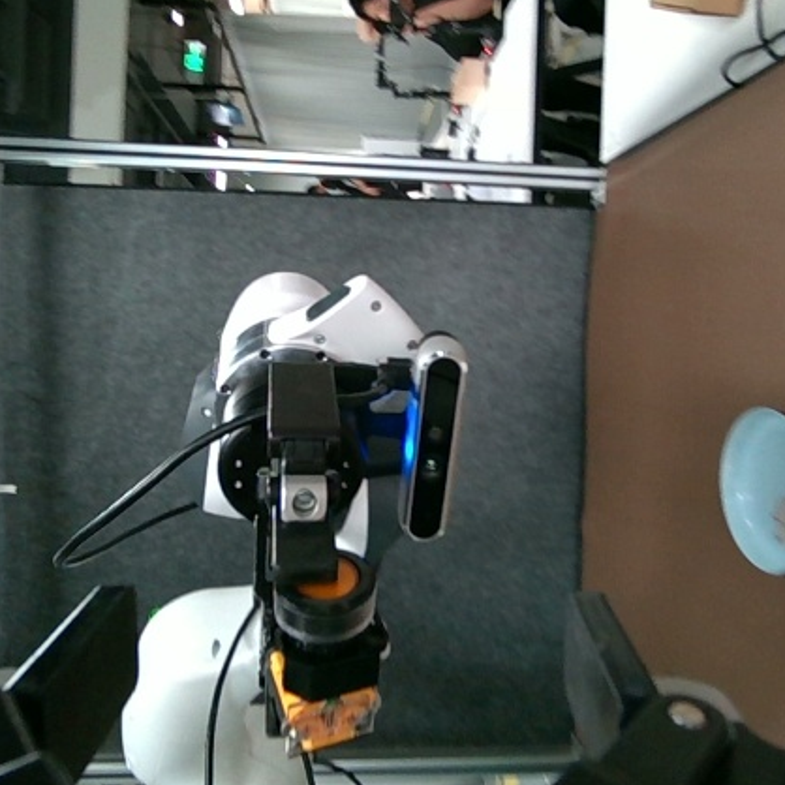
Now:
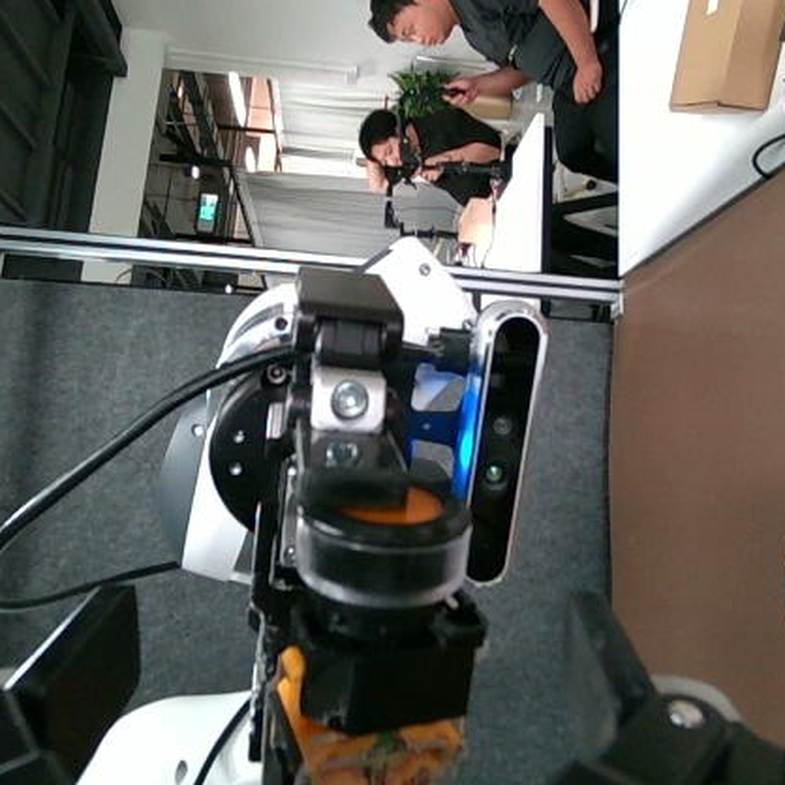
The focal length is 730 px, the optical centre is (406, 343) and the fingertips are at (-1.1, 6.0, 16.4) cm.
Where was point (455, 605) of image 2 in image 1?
[374, 625]
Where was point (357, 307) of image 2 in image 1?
[307, 428]
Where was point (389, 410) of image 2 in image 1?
[332, 494]
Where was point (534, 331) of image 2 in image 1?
[456, 368]
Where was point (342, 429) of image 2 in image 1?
[300, 520]
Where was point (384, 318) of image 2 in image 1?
[325, 435]
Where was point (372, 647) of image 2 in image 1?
[320, 659]
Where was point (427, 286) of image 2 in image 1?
[377, 321]
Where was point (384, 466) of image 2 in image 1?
[323, 556]
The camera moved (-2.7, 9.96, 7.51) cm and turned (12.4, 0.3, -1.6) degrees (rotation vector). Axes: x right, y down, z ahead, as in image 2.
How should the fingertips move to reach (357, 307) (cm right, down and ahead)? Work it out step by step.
In image 1: (307, 428)
Lens distortion: small
Without the rotation = (307, 428) rotated by (-12.4, -0.3, 1.6) degrees = (293, 592)
Parallax in y = 592 − 307 = 285 px
Pixels from centre = 592 − 343 = 249 px
Depth = (focal length × move down − pixels from centre × move ahead) / parallax = (730 × 9.96 − 249 × 7.51) / 285 = (7270.8 − 1869.99) / 285 = 5400.81 / 285 = 19.0 cm
Right of the camera = (x − centre x) × depth / focal length = (357 − 406) × 19.0 / 730 = -1.3 cm
Down from the camera = (y − centre y) × depth / focal length = (307 − 343) × 19.0 / 730 = -0.9 cm
From the fingertips = (right, down, depth) − fingertips = (-1.3, -0.9, 19.0) − (-1.1, 6.0, 16.4) = (-0.2, -6.9, 2.6) cm
Between the fingers? no
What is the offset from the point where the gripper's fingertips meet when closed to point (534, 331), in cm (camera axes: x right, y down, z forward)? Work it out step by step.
In image 1: (456, 368)
Lens distortion: small
Without the rotation = (456, 368) rotated by (-12.4, -0.3, 1.6) degrees = (451, 531)
Parallax in y = 531 − 331 = 200 px
Pixels from centre = 531 − 343 = 188 px
Depth = (focal length × move down − pixels from centre × move ahead) / parallax = (730 × 9.96 − 188 × 7.51) / 200 = (7270.8 − 1411.88) / 200 = 5858.92 / 200 = 29.3 cm
Right of the camera = (x − centre x) × depth / focal length = (534 − 406) × 29.3 / 730 = 5.1 cm
Down from the camera = (y − centre y) × depth / focal length = (331 − 343) × 29.3 / 730 = -0.5 cm
From the fingertips = (right, down, depth) − fingertips = (5.1, -0.5, 29.3) − (-1.1, 6.0, 16.4) = (6.2, -6.5, 12.9) cm
Between the fingers? no
